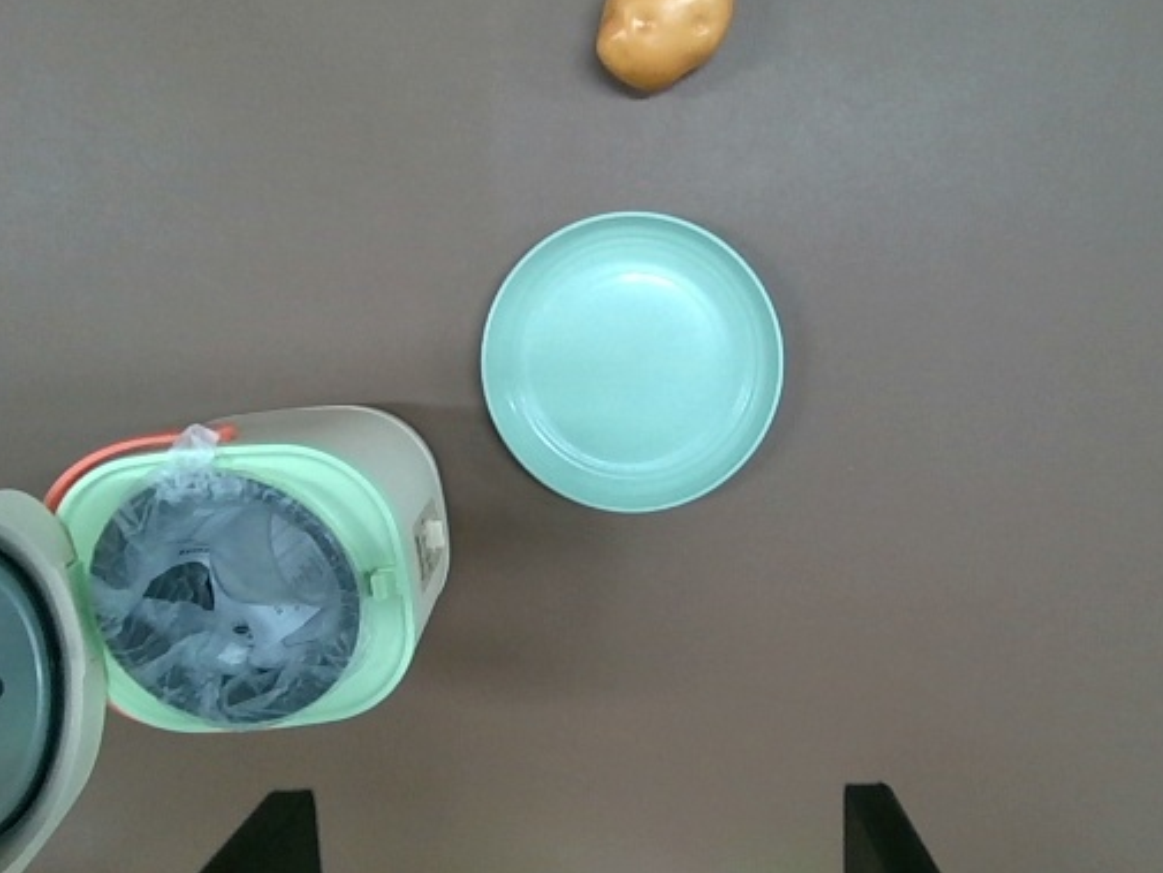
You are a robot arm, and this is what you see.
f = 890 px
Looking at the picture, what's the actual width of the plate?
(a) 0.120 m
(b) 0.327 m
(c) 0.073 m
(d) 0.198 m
(d) 0.198 m
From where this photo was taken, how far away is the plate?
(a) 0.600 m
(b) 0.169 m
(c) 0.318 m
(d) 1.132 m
(a) 0.600 m
